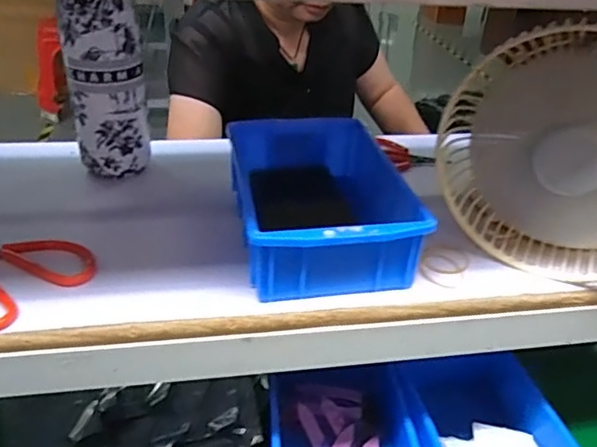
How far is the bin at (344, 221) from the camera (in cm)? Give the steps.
Endpoints: (241, 220), (437, 220)
True size ≈ 16.6 cm
Apparent size = 437 - 241 = 196 px
Focal length ≈ 580 px
Distance = focal length · true size / apparent size = 580 · 16.6 / 196 = 49.1 cm
